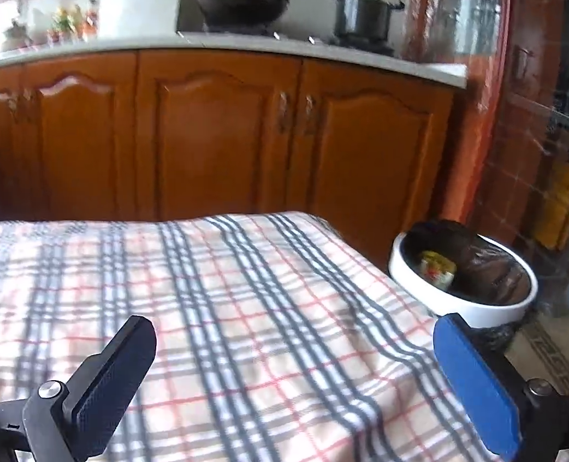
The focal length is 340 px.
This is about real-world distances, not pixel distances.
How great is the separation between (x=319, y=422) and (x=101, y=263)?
0.920 feet

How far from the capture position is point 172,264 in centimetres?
36.1

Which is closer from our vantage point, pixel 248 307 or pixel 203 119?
pixel 248 307

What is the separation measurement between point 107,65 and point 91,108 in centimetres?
14.6

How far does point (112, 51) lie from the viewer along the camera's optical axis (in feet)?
2.61

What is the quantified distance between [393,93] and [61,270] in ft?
2.89

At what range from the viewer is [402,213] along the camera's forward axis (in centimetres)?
102.0

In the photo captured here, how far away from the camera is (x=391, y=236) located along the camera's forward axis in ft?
3.47

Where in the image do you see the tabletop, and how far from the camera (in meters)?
(236, 338), 0.279 meters

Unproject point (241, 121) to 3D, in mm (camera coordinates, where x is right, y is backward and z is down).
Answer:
(-121, -898, -301)

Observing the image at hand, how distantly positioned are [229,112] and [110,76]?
0.39m

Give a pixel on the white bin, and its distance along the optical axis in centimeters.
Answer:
(465, 278), 48.8 centimeters

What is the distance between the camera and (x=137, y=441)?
6.82 inches

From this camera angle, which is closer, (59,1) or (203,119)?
(203,119)

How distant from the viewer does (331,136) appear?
915mm

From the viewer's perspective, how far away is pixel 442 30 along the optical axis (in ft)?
3.58

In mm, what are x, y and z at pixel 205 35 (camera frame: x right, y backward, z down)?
(-215, -777, -521)

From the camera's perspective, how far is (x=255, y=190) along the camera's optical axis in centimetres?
99.0
